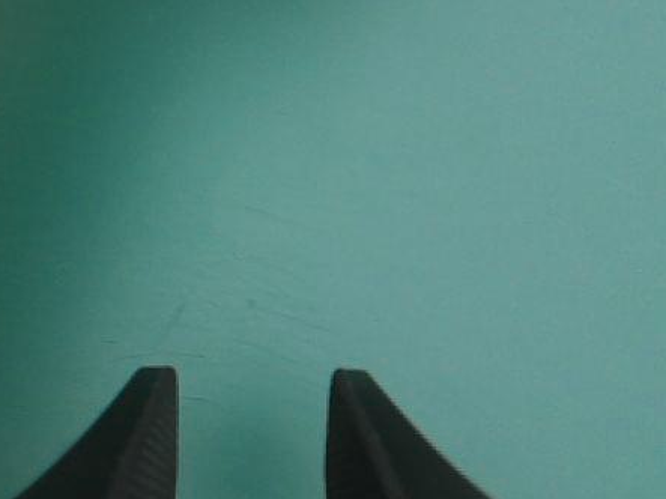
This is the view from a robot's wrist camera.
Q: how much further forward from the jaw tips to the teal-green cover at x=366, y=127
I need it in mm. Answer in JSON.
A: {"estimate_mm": 293}
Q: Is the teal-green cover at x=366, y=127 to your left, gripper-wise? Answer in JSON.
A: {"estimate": false}
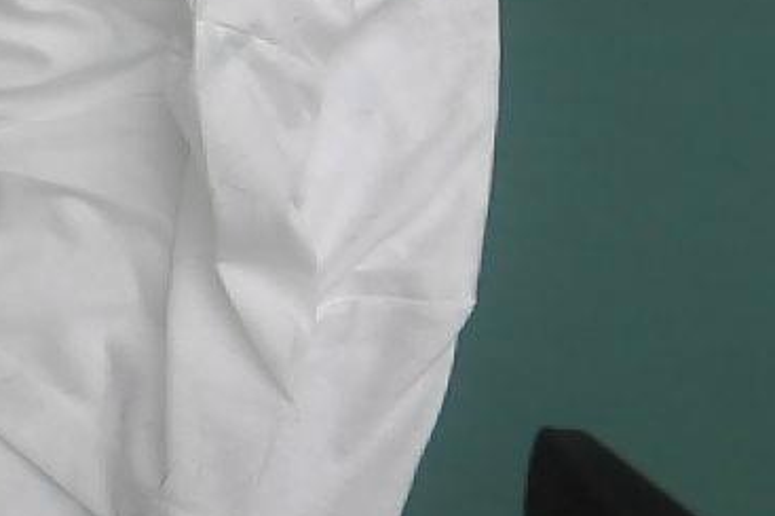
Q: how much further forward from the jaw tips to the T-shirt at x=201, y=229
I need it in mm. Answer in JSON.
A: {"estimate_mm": 229}
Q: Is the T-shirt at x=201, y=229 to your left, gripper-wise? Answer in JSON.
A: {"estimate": true}
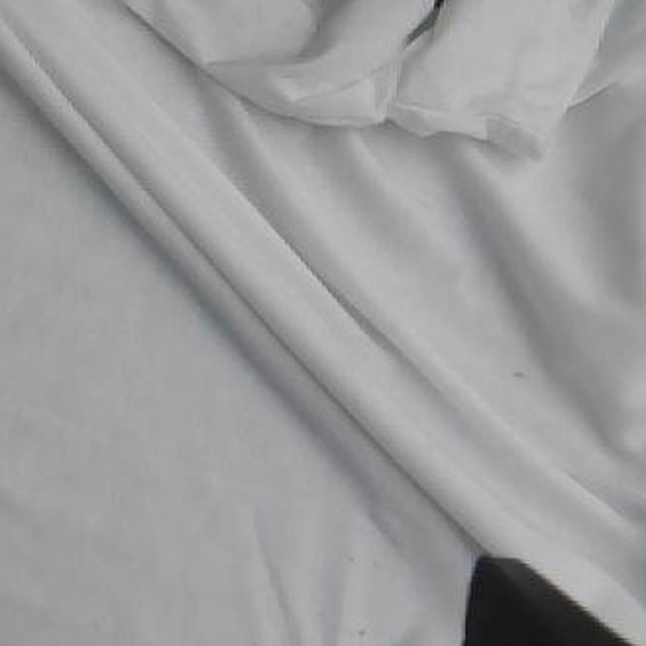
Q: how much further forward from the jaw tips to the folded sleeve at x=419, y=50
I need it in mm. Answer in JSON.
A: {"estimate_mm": 291}
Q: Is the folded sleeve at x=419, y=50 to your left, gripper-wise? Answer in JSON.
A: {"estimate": false}
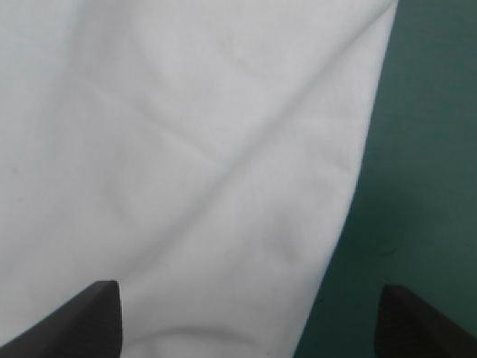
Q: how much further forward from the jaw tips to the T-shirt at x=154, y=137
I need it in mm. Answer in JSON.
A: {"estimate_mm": 57}
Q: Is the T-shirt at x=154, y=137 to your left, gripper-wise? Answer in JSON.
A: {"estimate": true}
